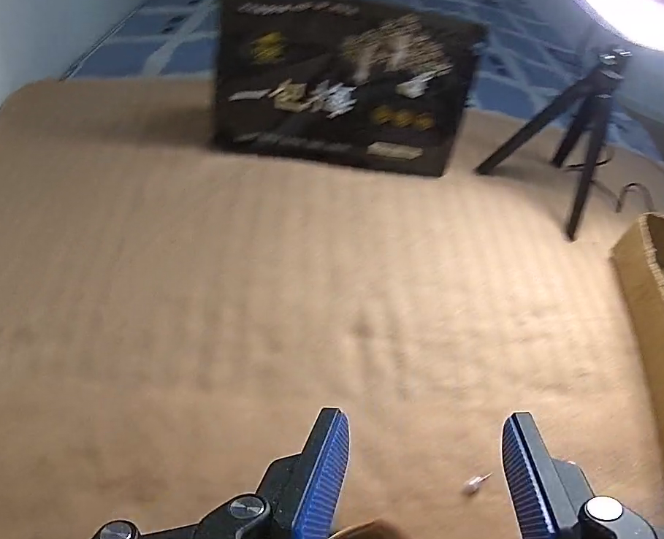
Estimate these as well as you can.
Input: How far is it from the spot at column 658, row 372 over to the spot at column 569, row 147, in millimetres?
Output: Somewhere around 298 millimetres.
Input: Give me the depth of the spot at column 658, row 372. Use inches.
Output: Depth: 11.5 inches.
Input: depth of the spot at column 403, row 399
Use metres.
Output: It's roughly 0.283 metres from the lens.
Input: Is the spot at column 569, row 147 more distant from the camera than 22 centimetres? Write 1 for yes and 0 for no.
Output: 1
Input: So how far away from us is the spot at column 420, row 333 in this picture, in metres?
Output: Its depth is about 0.319 metres.
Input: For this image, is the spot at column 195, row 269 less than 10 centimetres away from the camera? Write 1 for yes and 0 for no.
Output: 0
